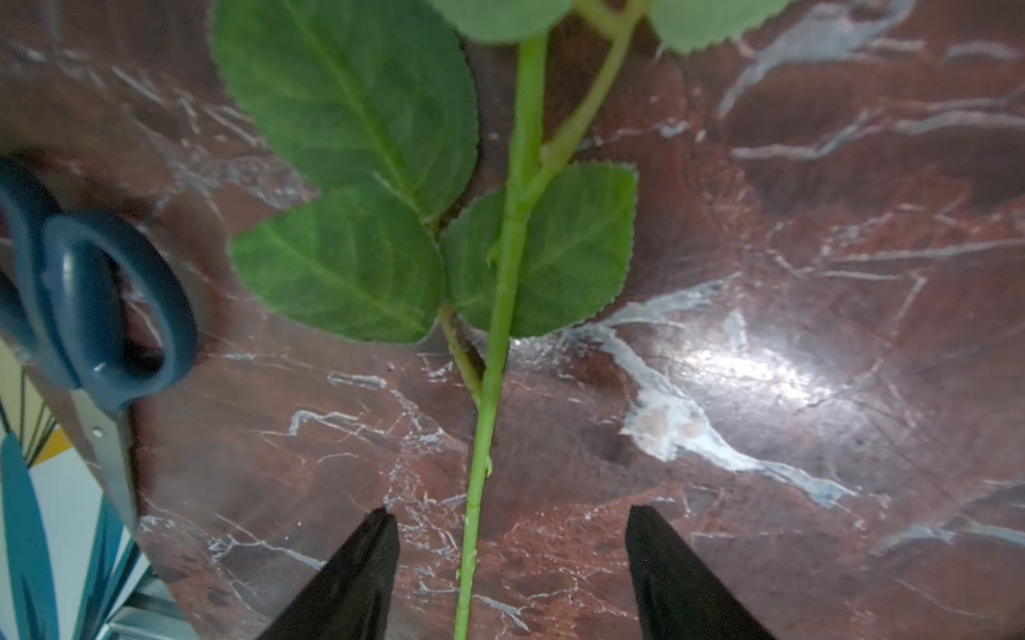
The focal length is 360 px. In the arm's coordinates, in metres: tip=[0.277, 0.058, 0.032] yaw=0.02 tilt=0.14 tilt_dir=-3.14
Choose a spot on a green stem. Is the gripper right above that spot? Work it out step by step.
Green stem: at (525, 145)
Spot straight below the gripper: (521, 459)
Error right in the picture ≈ 0.001 m
Error up in the picture ≈ 0.085 m
Picture right, in the arm's axes = (cos(yaw), sin(yaw)) = (cos(0.02), sin(0.02)) = (1.000, 0.020)
Picture up, in the arm's axes = (-sin(yaw), cos(yaw)) = (-0.020, 1.000)
Move = error right × picture right + error up × picture up = 0.001 × (1.000, 0.020) + 0.085 × (-0.020, 1.000) = (-0.001, 0.085) m
New position = tip + move = (0.277, 0.058) + (-0.001, 0.085) = (0.276, 0.143) m
Distance to move = √((-0.001)² + 0.085²) = 0.085 m
Lined up (within 0.02 m)? 0.085 ≥ 0.02, so no
